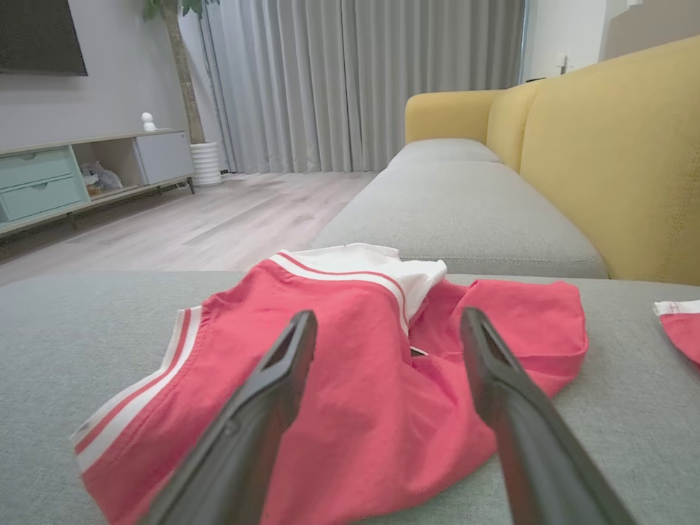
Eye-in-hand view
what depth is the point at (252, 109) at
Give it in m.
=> It's roughly 3.840 meters from the lens.
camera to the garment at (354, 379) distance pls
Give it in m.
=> Roughly 0.209 meters from the viewpoint.
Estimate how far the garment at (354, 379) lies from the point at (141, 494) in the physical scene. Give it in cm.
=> Around 11.8 centimeters, point to point.
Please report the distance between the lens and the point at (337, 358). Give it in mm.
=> About 215 millimeters.
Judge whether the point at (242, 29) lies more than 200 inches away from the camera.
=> no
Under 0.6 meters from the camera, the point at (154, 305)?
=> yes
